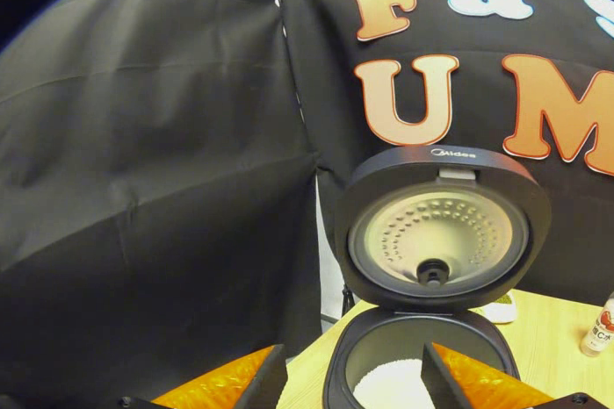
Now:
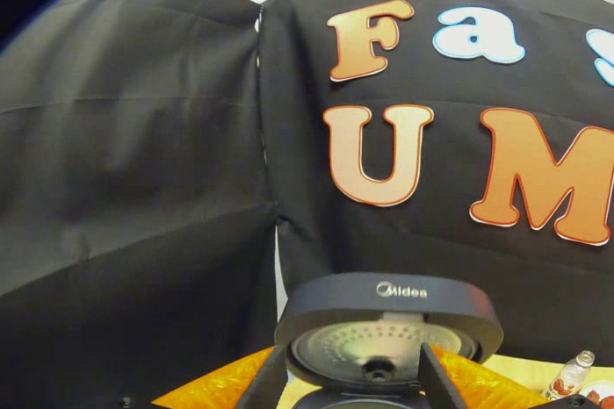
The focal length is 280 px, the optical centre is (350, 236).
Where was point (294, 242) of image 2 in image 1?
[334, 190]
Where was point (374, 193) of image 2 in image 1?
[410, 135]
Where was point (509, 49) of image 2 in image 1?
[518, 7]
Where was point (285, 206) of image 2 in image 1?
[324, 157]
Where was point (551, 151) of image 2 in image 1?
[571, 91]
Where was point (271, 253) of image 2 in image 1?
[313, 201]
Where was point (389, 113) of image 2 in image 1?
[417, 63]
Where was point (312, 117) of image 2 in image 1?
[343, 73]
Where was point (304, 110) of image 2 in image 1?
[334, 68]
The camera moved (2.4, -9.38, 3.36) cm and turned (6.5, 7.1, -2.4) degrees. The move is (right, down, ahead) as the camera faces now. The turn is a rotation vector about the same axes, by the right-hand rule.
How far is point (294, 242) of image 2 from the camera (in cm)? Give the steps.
Match in image 1: (334, 190)
Lens distortion: too large to triangulate
Depth by eye ≈ 100.6 cm
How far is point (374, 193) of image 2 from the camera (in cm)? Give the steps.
Match in image 1: (410, 135)
Lens distortion: too large to triangulate
Depth by eye ≈ 74.0 cm
